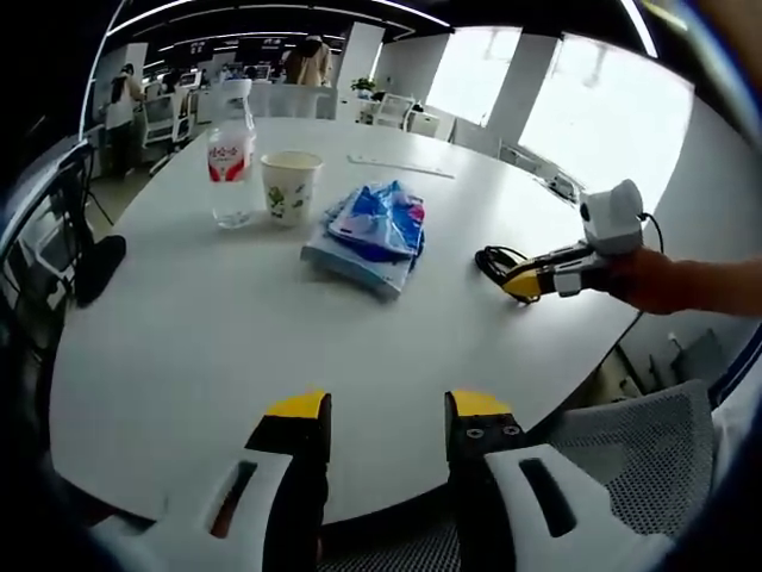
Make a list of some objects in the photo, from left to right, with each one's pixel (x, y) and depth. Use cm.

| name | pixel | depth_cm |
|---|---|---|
| clear plastic bottle | [232, 136] | 18.1 |
| white paper cup | [289, 178] | 23.2 |
| white plastic strip | [357, 159] | 52.6 |
| green potted plant | [364, 87] | 275.7 |
| blue plastic snack bag | [380, 223] | 25.6 |
| gray mesh chair | [393, 111] | 276.3 |
| black coiled cable | [499, 263] | 34.3 |

